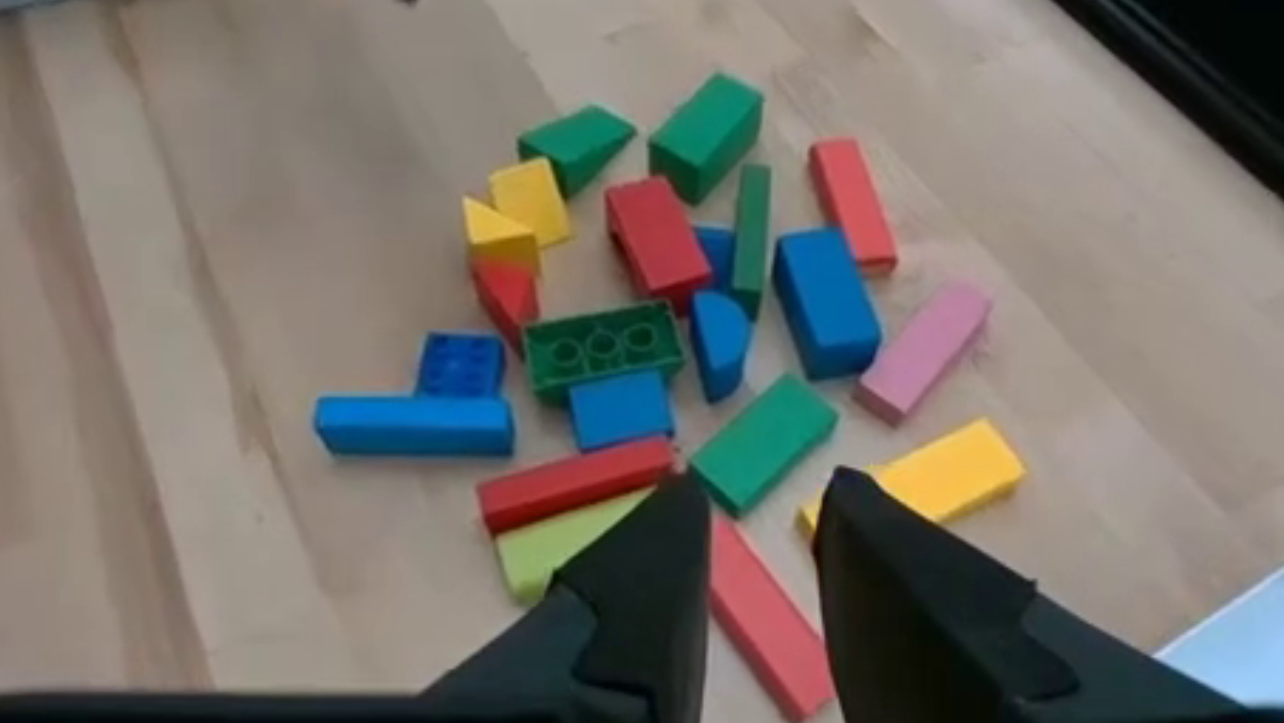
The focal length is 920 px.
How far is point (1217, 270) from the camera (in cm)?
44.4
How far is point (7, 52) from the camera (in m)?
0.497
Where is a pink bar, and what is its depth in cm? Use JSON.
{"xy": [942, 330], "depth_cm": 40.4}
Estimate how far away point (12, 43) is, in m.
0.501
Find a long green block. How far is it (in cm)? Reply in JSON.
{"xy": [752, 185], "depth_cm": 43.3}
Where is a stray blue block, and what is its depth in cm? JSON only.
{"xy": [834, 324], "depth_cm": 38.5}
